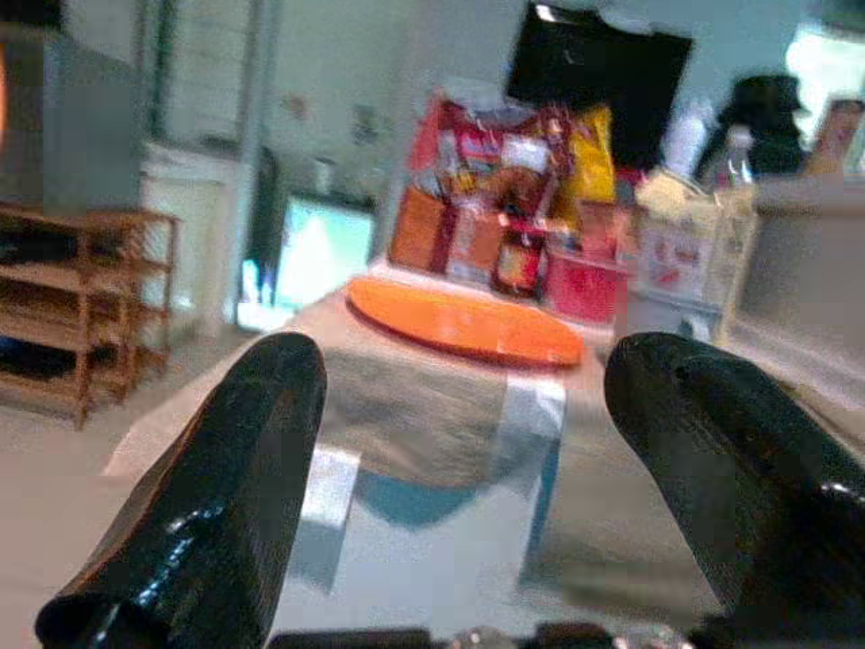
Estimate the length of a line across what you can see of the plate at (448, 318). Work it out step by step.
Physical span ≈ 21.6 cm
Endpoints: (345, 293), (585, 353)
Span in the image = √((585 - 345)² + (353 - 293)²) = 247 px
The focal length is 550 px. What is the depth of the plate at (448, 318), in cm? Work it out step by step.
Distance = focal length · physical span / span in the image = 550 · 21.6 / 247 = 48.1 cm
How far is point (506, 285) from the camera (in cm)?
76.4
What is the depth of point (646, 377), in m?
0.087
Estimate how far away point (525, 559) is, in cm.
45.0
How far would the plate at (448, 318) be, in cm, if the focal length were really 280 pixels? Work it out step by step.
Distance = focal length · physical span / span in the image = 280 · 21.6 / 247 = 24.5 cm
